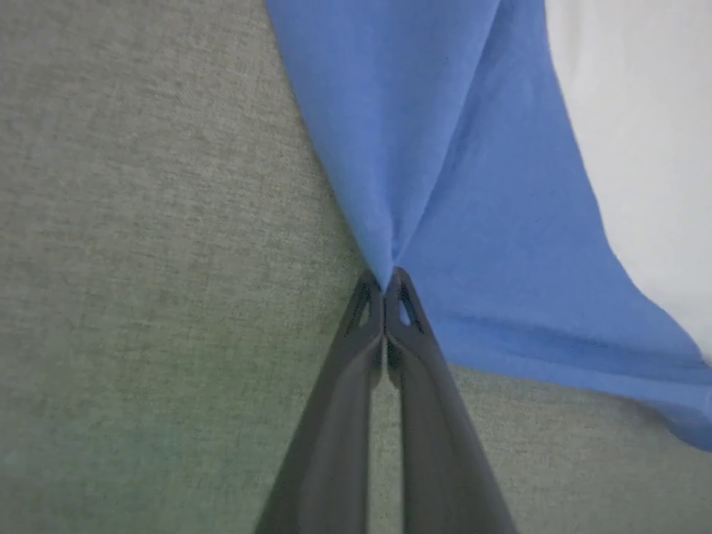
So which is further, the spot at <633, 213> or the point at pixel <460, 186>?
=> the spot at <633, 213>
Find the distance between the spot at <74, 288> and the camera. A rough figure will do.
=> 94 millimetres
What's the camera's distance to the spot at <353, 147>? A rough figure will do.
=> 112 millimetres
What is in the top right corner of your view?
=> It's a plain white area, though I can't tell what it belongs to.
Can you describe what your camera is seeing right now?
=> My gripper's two dark fingers reach in from the bottom and meet at the edge of a piece of blue fabric, which looks pinched between their tips. The fabric lies over a grey-green woven-looking surface. A plain white area fills the upper right.
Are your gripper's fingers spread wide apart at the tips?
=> No, the fingertips are close together.
